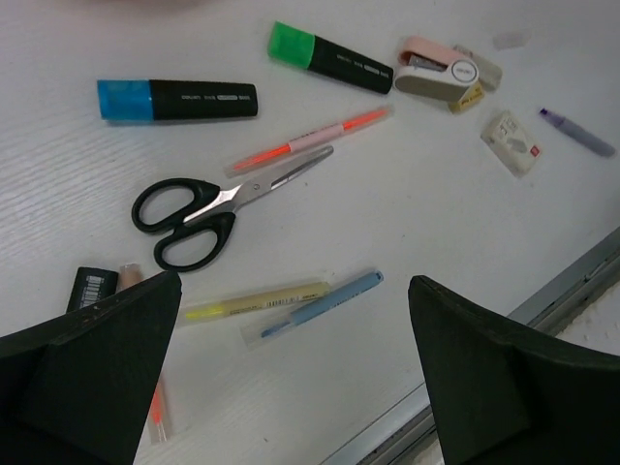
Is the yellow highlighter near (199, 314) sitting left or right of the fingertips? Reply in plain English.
To grasp the yellow highlighter near (199, 314), the jaws have to slide left.
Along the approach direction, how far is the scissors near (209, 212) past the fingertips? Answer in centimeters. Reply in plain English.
Depth-wise, along the approach, the scissors near (209, 212) lies in front of the fingers by 10.1cm.
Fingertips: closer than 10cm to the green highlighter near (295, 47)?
no
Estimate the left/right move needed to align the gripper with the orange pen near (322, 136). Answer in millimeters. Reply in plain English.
Lining my fingers up with the orange pen near (322, 136) takes a sideways move of 17mm right.
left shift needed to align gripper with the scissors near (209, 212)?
yes
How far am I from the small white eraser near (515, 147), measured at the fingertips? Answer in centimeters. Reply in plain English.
From the fingertips, the distance to the small white eraser near (515, 147) comes to 29.6cm.
